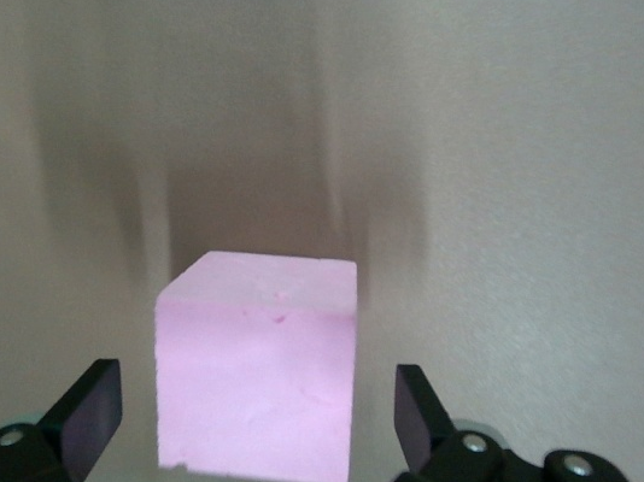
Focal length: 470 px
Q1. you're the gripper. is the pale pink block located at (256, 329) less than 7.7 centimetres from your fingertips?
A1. Yes

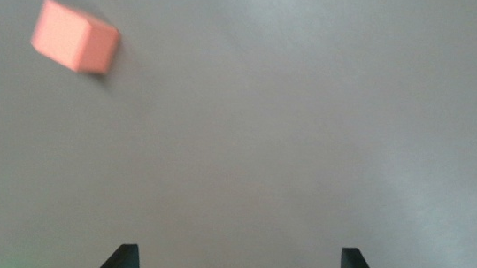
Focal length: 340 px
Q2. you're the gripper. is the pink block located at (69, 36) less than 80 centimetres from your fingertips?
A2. Yes

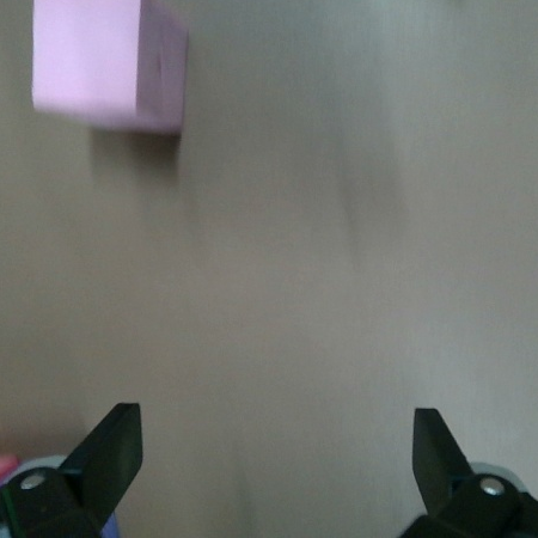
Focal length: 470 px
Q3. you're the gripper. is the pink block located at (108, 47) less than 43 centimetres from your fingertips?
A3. Yes

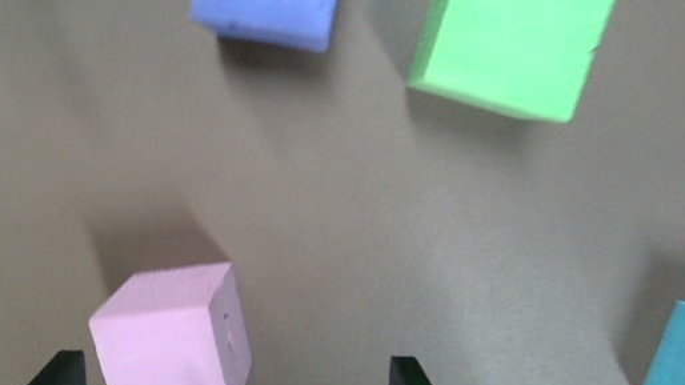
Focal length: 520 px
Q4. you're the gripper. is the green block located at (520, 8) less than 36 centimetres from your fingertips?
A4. Yes

